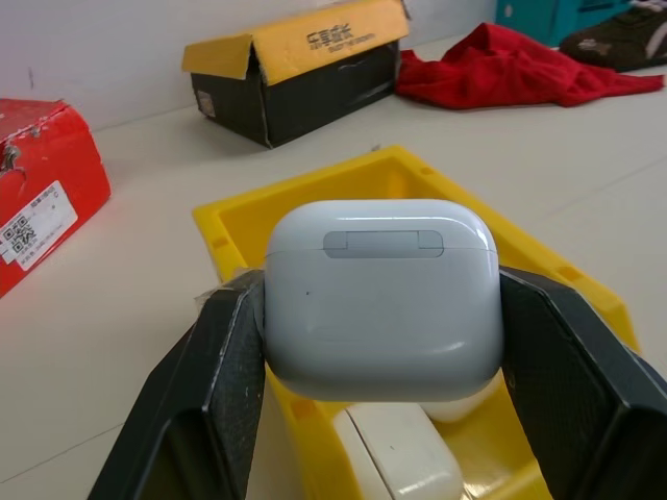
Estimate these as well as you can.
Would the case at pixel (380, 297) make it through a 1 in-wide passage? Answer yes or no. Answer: no
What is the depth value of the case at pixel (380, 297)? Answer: about 3.3 in
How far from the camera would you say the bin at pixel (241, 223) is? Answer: about 9.1 in
